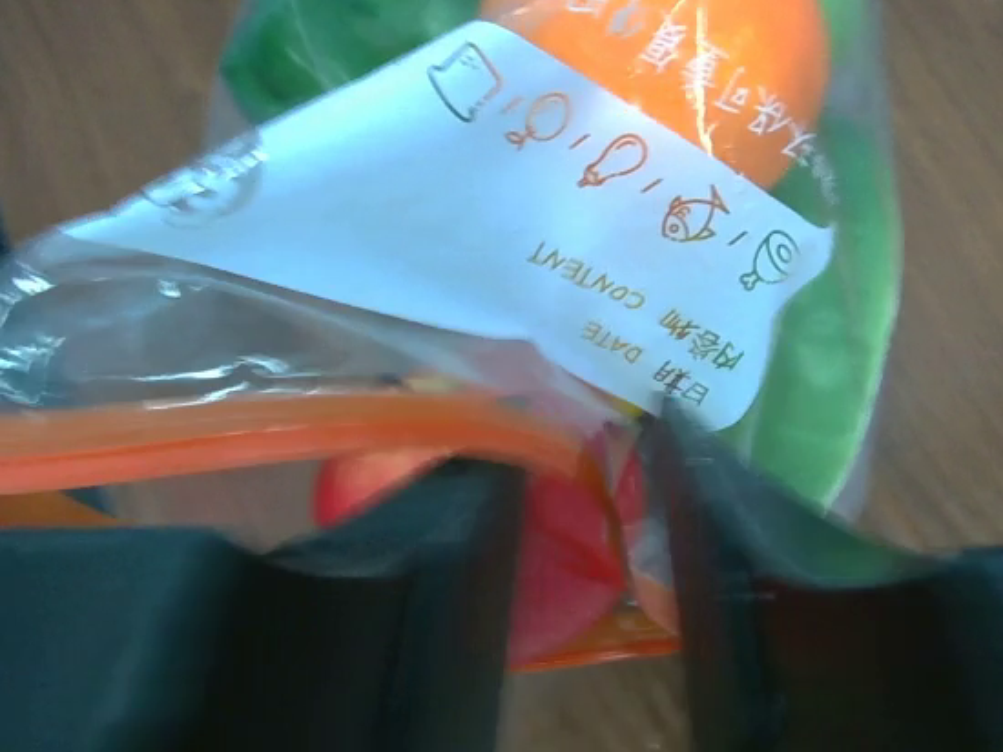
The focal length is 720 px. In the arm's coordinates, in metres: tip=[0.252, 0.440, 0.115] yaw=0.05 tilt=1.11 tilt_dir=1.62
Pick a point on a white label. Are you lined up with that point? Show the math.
White label: pixel (493, 221)
Going straight down, the gripper lands at: (591, 411)
Offset right in the image ≈ -0.016 m
Offset up in the image ≈ 0.028 m
Image right, in the arm's axes = (cos(yaw), sin(yaw)) = (cos(0.05), sin(0.05)) = (0.999, 0.050)
Image up, in the arm's axes = (-sin(yaw), cos(yaw)) = (-0.050, 0.999)
Move = offset right × image right + offset up × image up = -0.016 × (0.999, 0.050) + 0.028 × (-0.050, 0.999) = (-0.017, 0.027) m
Goal = tip + move = (0.252, 0.440) + (-0.017, 0.027) = (0.235, 0.467) m
Length of the move = √((-0.017)² + 0.027²) = 0.032 m
Lined up (within 0.02 m)? 0.032 ≥ 0.02, so no
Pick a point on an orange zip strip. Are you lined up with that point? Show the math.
Orange zip strip: pixel (274, 431)
Going straight down, the gripper lands at: (591, 411)
Offset right in the image ≈ -0.042 m
Offset up in the image ≈ -0.008 m
Image right, in the arm's axes = (cos(yaw), sin(yaw)) = (cos(0.05), sin(0.05)) = (0.999, 0.050)
Image up, in the arm's axes = (-sin(yaw), cos(yaw)) = (-0.050, 0.999)
Move = offset right × image right + offset up × image up = -0.042 × (0.999, 0.050) + (-0.008) × (-0.050, 0.999) = (-0.042, -0.010) m
Goal = tip + move = (0.252, 0.440) + (-0.042, -0.010) = (0.210, 0.430) m
Length of the move = √((-0.042)² + (-0.010)²) = 0.043 m
Lined up (within 0.02 m)? 0.043 ≥ 0.02, so no
